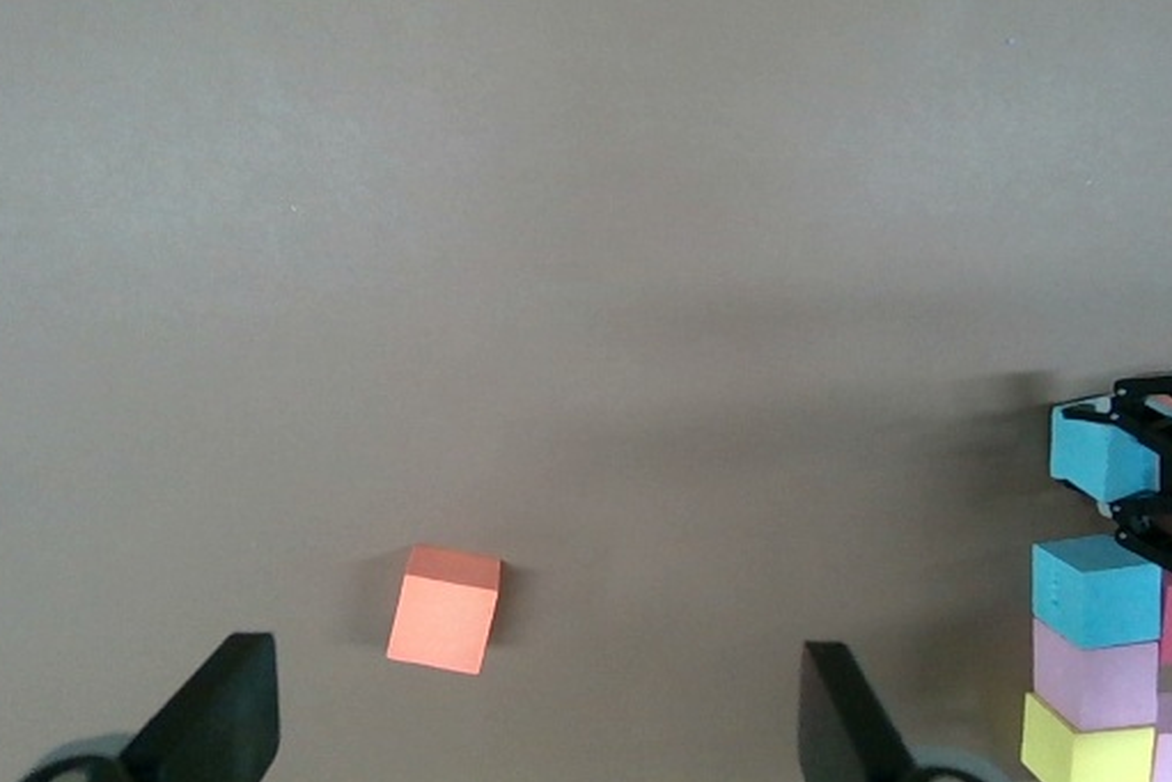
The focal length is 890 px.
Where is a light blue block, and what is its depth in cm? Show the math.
Position in the image: (1097, 592)
Edge pixels: (1097, 535), (1097, 647)
Apparent size = 647 − 535 = 112 px
True size ≈ 8.4 cm
Depth = focal length × true size ÷ apparent size = 890 × 8.4 ÷ 112 = 66.8 cm
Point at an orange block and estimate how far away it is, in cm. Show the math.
Position in the image: (448, 592)
Edge pixels: (433, 666), (458, 554)
Apparent size = √((458 − 433)² + (666 − 554)²) = 115 px
True size ≈ 7.5 cm
Depth = focal length × true size ÷ apparent size = 890 × 7.5 ÷ 115 = 58.0 cm
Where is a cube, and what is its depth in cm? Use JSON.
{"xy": [1085, 767], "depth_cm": 64.0}
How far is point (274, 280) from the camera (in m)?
0.599
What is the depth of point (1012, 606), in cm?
68.4
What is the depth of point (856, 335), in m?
0.643
